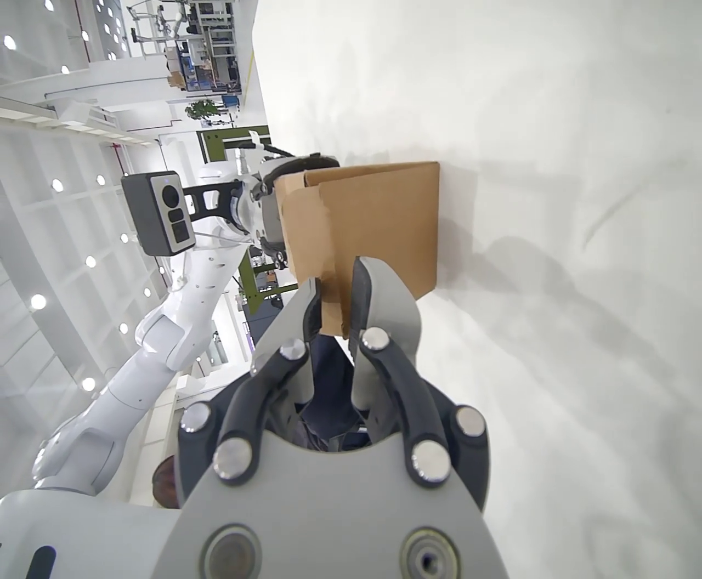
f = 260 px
**what is distance of pixel (89, 128) to the camera
Report lengths in inches.**
193 in

**How much extra distance from the camera does pixel (72, 273) have compared with pixel (371, 282) (inches)?**
178 in

**Need the camera-distance difference: pixel (266, 54) minus pixel (300, 198). Report lengths in inches.**
12 in

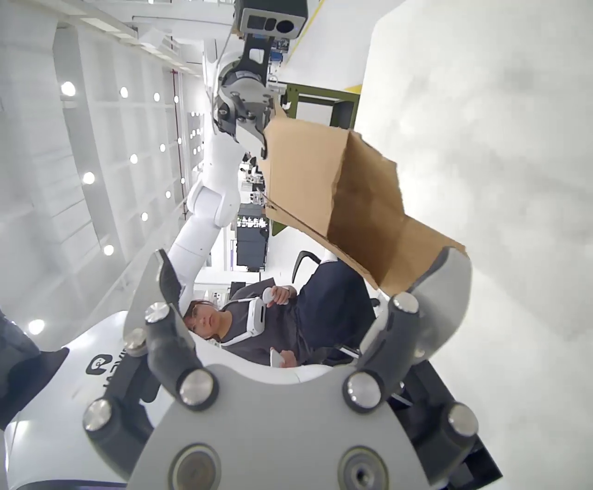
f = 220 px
**what is distance of pixel (65, 145) to the camera
Report lengths in inches.**
150 in

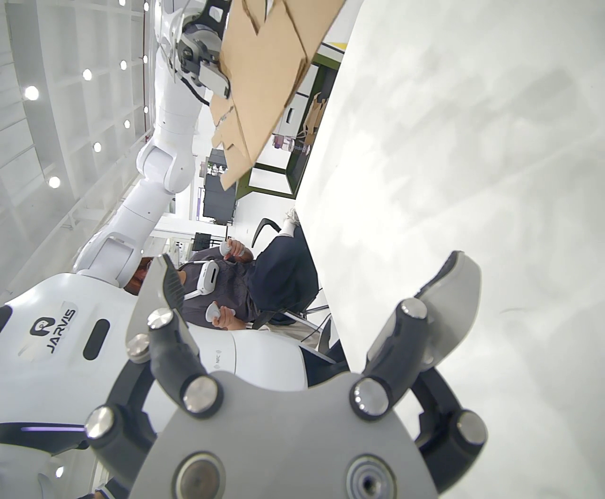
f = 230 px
**what is distance of pixel (112, 150) to the camera
Report lengths in inches.**
224 in

